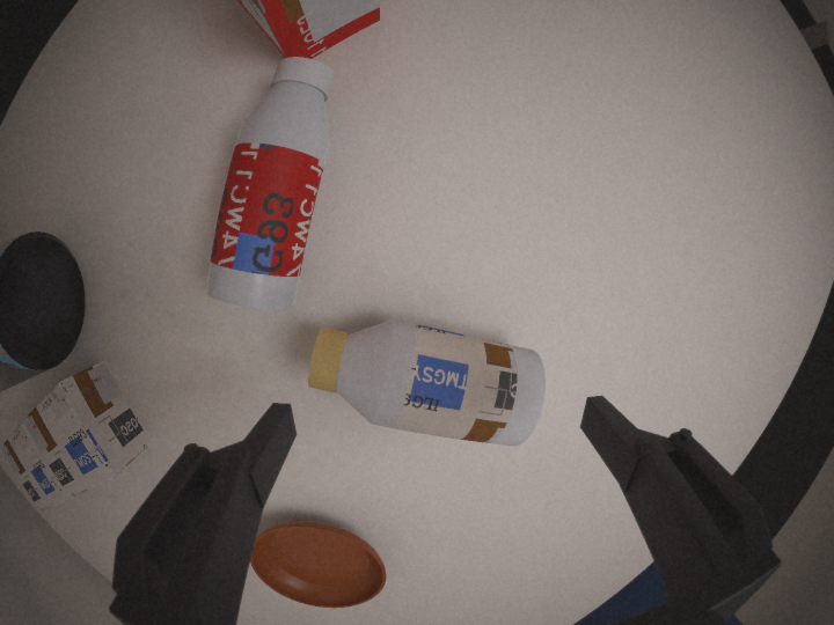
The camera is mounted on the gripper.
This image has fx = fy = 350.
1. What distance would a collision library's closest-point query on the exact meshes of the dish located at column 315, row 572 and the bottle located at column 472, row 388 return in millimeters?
93
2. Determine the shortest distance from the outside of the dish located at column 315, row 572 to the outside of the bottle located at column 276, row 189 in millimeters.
142
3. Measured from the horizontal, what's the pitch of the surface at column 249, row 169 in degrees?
10
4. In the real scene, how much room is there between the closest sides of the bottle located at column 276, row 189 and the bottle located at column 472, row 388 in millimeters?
17
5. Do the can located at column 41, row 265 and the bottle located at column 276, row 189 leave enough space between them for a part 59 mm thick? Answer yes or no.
Yes.
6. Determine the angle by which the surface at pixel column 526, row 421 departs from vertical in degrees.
85
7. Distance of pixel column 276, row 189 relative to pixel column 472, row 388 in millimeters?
118
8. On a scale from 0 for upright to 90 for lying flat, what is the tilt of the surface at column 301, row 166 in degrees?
41
